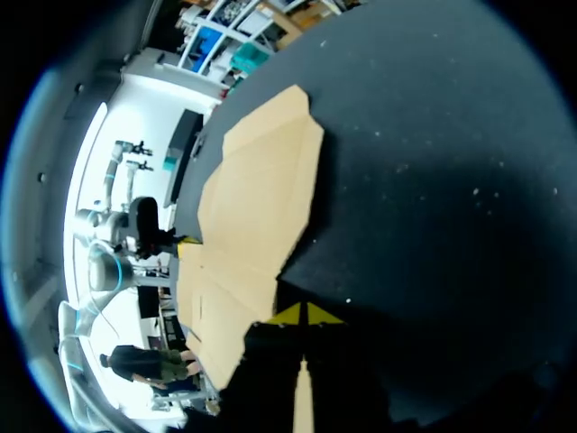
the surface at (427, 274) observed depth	6.8 centimeters
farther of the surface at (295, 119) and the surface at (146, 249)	The surface at (146, 249)
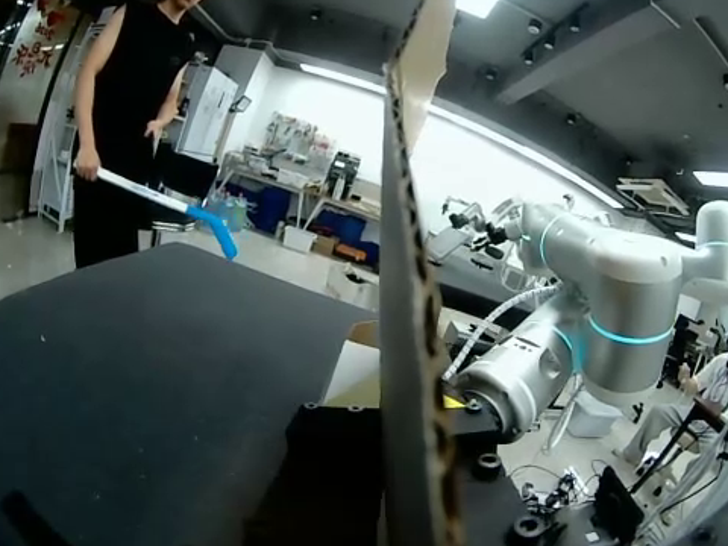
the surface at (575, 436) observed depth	167.0 centimeters
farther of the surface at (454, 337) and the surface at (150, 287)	The surface at (454, 337)
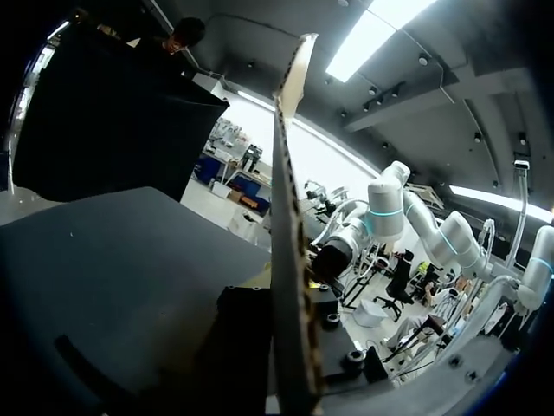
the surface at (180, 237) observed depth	48.2 centimeters
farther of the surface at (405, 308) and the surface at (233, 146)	The surface at (233, 146)
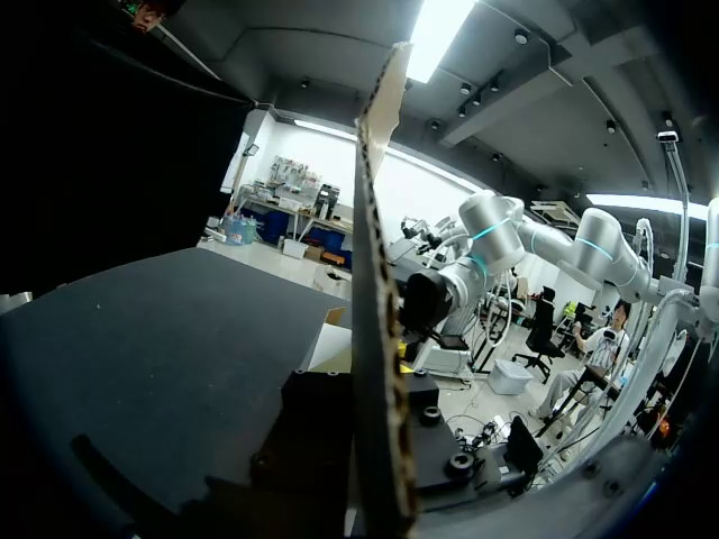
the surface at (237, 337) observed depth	35.4 centimeters
